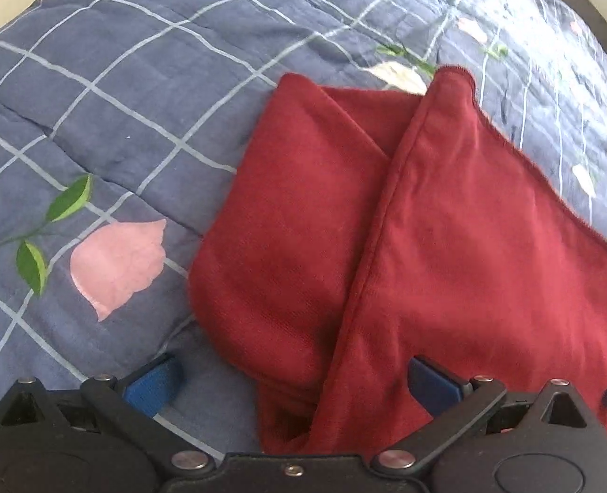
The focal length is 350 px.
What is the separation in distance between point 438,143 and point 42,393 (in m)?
0.225

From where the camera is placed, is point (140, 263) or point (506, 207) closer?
point (140, 263)

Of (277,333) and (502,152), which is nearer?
(277,333)

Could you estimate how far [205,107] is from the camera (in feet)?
0.599

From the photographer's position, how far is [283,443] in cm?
13.2

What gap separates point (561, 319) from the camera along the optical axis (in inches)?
8.78

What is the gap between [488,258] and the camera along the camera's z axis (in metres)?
0.208

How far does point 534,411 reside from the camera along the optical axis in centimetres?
7.0

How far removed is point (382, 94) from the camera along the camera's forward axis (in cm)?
21.4

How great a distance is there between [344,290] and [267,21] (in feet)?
0.654

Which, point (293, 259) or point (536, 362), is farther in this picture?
point (536, 362)

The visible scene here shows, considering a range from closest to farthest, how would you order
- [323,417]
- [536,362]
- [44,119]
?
1. [323,417]
2. [44,119]
3. [536,362]

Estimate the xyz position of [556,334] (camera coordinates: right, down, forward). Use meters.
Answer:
(0.196, 0.063, 0.214)

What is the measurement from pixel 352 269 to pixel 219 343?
0.068 meters

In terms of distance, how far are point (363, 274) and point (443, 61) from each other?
0.250m

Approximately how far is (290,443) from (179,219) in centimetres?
11.3

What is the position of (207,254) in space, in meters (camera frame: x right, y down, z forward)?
(-0.039, 0.003, 0.139)

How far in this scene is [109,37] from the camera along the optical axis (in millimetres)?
173

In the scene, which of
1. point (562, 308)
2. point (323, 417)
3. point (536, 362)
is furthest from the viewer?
point (562, 308)

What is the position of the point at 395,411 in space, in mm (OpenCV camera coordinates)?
(40, 70, 136)

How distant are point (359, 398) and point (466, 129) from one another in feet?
0.614

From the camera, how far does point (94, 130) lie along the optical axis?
15.8 cm

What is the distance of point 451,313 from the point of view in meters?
0.167
